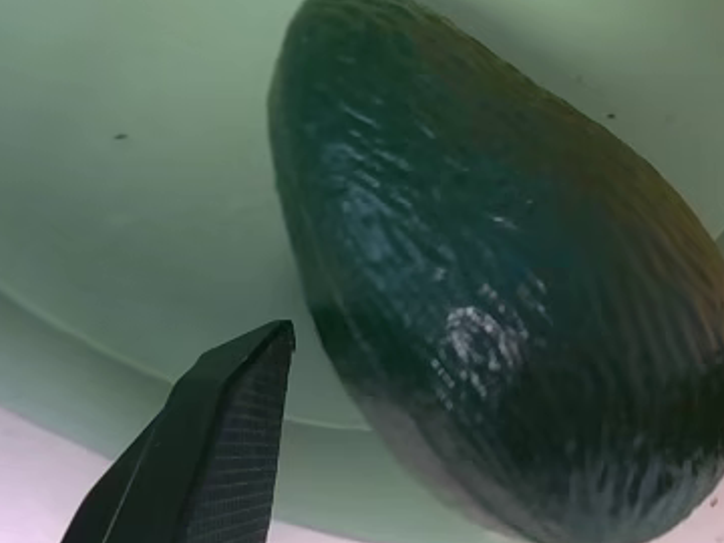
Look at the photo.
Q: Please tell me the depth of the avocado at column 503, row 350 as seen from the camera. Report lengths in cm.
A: Estimated at 9.7 centimeters.
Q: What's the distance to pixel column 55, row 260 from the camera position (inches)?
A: That's 5.9 inches.
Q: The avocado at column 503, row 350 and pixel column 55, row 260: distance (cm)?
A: Best guess: 9.0 centimeters.
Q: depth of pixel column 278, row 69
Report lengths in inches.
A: Somewhere near 5.0 inches.
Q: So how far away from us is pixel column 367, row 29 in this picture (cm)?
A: I'd say 11.9 centimeters.
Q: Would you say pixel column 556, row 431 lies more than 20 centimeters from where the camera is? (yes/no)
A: No
